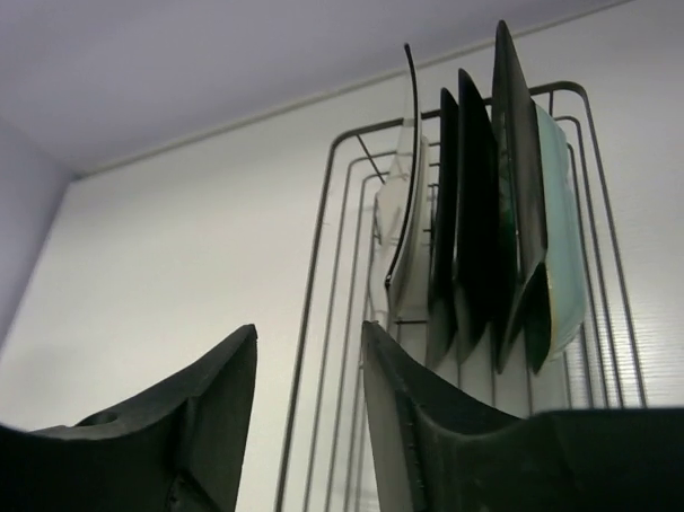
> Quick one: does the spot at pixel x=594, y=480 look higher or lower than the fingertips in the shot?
Lower.
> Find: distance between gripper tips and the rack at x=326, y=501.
33.7cm.
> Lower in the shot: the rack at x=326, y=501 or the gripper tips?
The rack at x=326, y=501.
